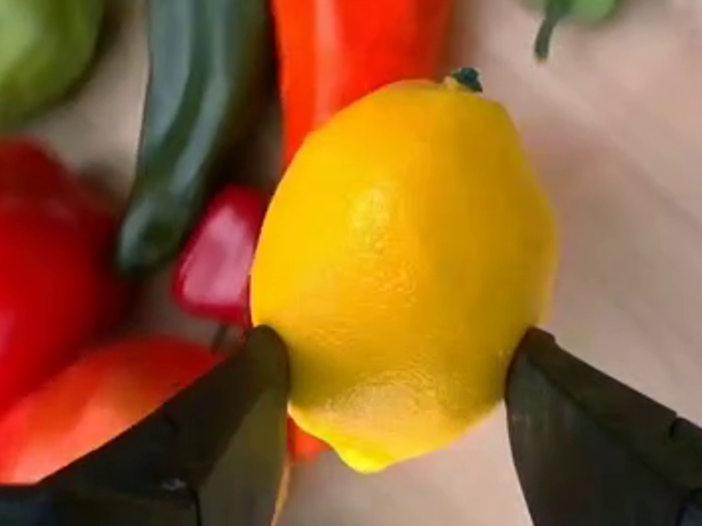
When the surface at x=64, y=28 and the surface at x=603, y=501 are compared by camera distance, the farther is the surface at x=64, y=28.
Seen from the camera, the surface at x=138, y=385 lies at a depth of 5.5 in.
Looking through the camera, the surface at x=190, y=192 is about 6.5 in away.
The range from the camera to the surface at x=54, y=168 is 6.8 in.
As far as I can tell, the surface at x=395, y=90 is 3.9 in from the camera.
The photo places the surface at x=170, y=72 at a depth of 6.4 in.
